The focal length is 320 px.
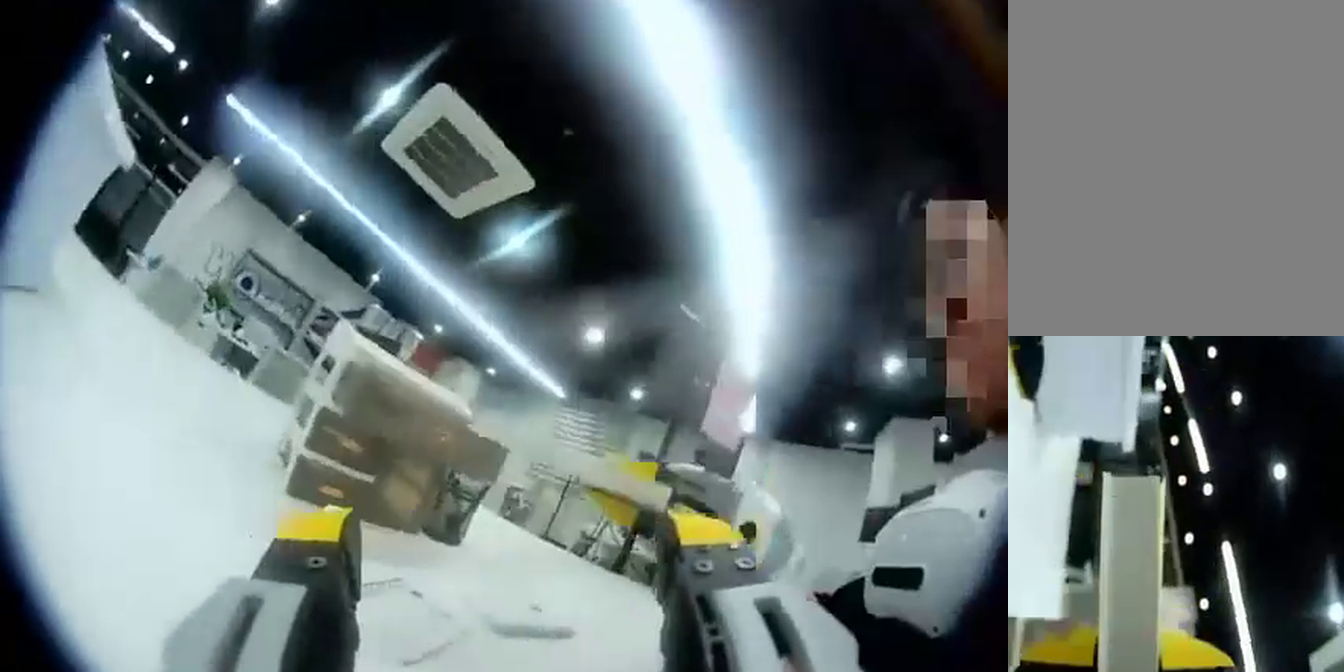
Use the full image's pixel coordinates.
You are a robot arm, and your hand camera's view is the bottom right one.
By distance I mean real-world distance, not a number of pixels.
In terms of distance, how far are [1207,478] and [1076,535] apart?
2545mm

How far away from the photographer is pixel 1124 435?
2.517 feet

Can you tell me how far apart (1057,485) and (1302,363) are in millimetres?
2890

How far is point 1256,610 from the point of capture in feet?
12.477

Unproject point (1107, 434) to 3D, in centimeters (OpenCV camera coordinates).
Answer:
(-16.7, -17.2, 76.6)

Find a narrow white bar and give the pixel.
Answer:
(1130, 564)

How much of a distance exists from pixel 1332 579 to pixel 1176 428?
14.780 ft

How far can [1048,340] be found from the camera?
1.889ft

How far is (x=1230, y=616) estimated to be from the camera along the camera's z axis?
469.5 centimetres

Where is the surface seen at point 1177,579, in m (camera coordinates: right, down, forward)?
(0.045, 1.384, 5.761)

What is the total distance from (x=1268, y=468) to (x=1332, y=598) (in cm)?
176.0

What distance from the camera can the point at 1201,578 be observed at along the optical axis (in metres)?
5.615

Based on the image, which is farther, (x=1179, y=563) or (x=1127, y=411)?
(x=1179, y=563)

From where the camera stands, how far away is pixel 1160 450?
21.008 ft

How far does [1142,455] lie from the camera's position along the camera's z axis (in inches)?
250.14

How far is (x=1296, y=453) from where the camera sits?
124.78 inches

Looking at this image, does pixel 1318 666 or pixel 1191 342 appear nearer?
pixel 1318 666

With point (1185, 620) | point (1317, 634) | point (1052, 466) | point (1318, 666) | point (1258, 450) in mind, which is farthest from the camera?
point (1185, 620)
